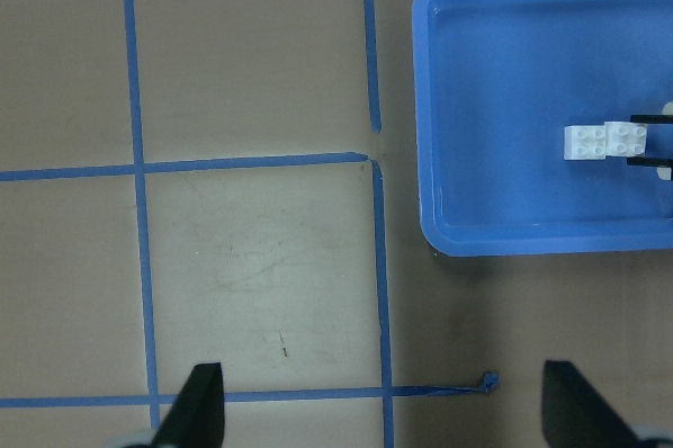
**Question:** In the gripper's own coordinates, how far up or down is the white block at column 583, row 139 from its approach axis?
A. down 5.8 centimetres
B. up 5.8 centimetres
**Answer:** B

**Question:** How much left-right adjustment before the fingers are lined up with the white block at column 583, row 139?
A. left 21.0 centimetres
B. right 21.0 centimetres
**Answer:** B

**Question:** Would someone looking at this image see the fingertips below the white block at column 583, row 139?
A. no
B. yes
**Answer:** B

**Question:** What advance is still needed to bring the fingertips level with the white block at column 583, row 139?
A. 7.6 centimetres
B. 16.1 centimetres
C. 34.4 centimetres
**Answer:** C

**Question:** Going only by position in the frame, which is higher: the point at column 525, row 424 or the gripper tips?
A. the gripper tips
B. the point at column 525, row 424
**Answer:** A

